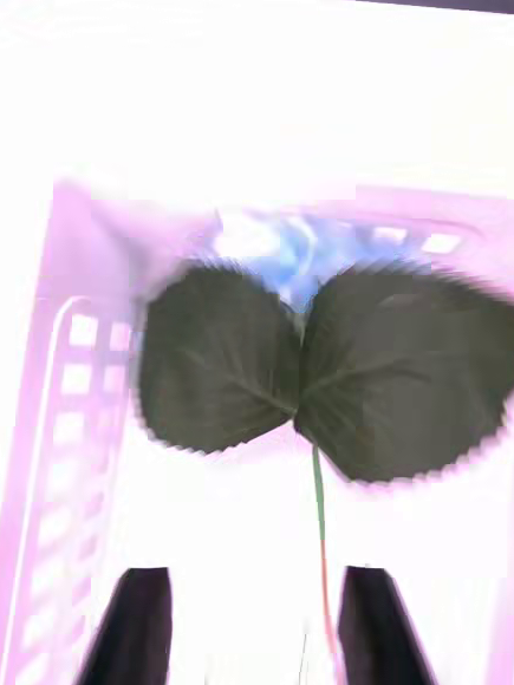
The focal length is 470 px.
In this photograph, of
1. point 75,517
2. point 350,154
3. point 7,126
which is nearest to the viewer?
point 75,517

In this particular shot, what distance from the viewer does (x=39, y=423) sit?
21.3cm

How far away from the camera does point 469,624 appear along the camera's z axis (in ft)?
0.876

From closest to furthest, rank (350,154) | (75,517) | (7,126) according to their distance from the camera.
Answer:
(75,517) < (350,154) < (7,126)

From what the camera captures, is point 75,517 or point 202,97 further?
point 202,97

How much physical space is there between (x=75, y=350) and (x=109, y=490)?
0.103m

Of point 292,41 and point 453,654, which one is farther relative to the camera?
point 292,41

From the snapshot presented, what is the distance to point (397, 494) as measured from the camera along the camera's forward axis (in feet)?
0.903

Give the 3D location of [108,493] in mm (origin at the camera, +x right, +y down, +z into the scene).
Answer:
(-92, 94, 286)

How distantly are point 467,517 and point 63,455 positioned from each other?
23.2 cm

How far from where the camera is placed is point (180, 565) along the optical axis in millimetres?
286

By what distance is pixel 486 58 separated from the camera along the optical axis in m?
0.296

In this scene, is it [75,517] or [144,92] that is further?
[144,92]

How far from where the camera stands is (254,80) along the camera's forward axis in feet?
1.026

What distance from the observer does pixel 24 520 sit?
0.211 metres

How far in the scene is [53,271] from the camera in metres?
0.211

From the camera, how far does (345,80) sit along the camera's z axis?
1.002 feet

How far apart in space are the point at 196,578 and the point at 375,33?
1.214ft

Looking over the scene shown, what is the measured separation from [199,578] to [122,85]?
33.4 centimetres

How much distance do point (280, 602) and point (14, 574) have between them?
0.503ft

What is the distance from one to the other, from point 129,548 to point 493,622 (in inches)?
8.82

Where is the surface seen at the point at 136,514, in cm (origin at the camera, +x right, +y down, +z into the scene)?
(-7.6, 10.9, 29.1)

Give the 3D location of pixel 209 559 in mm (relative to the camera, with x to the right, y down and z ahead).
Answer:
(-29, 135, 285)
